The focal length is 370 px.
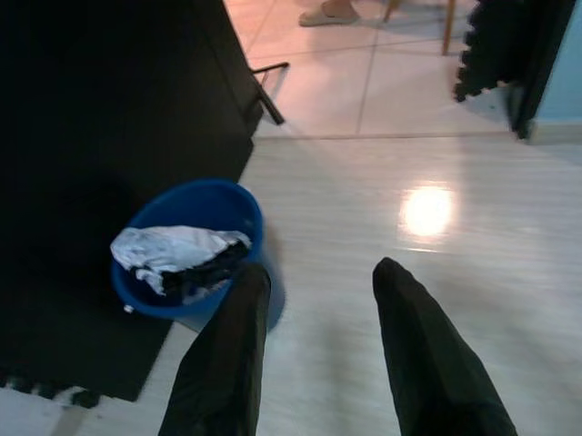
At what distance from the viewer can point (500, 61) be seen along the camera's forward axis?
3.115ft

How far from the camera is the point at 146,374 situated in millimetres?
771

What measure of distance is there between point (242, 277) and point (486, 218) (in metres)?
0.838

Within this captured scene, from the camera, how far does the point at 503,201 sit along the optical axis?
828 millimetres

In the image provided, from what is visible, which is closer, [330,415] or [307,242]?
[330,415]

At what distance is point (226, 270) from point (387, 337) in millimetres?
579

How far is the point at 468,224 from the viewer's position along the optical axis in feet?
2.651

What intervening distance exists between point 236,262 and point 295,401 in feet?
0.868

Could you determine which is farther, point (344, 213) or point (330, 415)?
point (344, 213)

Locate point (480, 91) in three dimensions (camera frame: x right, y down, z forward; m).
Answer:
(0.521, -0.352, 1.031)

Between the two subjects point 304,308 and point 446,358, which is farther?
point 304,308

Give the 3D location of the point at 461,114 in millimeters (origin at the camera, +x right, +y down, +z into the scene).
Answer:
(462, -283, 1019)

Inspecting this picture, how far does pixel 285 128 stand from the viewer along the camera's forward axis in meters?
1.131

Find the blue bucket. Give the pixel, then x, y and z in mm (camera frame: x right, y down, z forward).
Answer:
(159, 294), at (-237, 137, 652)

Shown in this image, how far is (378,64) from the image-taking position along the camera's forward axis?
1.241 metres

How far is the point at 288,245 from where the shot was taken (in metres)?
0.874

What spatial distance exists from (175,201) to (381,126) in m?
0.623

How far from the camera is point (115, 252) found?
0.647 m
